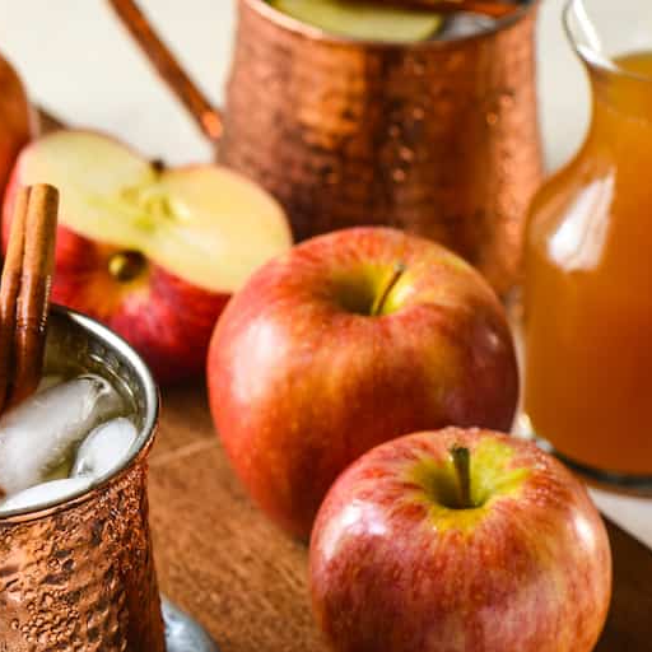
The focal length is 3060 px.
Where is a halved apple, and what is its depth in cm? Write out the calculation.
Location: (148, 242)
Edges: (19, 155), (231, 293)
Size in the image = √((231 − 19)² + (293 − 155)²) = 253 px
Actual size ≈ 7.0 cm
Distance = focal length × actual size / size in the image = 3060 × 7.0 / 253 = 84.7 cm
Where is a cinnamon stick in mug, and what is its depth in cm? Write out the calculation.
Location: (35, 289)
Edges: (23, 399), (45, 185)
Size in the image = √((45 − 23)² + (399 − 185)²) = 215 px
Actual size ≈ 4.7 cm
Distance = focal length × actual size / size in the image = 3060 × 4.7 / 215 = 66.9 cm
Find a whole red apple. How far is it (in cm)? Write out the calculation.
Location: (352, 362)
Edges: (220, 432), (489, 289)
Size in the image = √((489 − 220)² + (432 − 289)²) = 305 px
Actual size ≈ 7.7 cm
Distance = focal length × actual size / size in the image = 3060 × 7.7 / 305 = 77.3 cm
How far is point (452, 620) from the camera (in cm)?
70.4
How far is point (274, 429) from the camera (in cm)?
77.8
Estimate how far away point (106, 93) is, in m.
1.07
